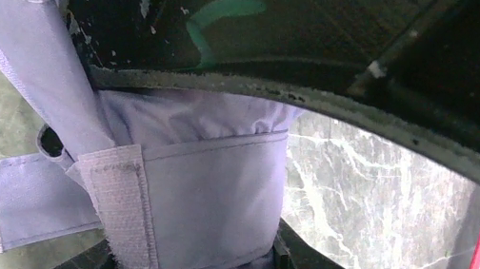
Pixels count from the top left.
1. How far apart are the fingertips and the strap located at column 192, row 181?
That's about 6 centimeters.
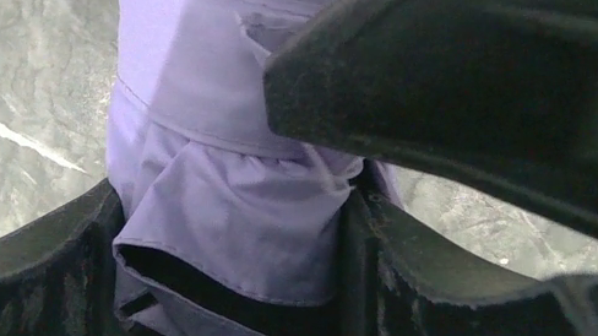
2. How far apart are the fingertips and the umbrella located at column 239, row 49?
That's about 7 centimeters.
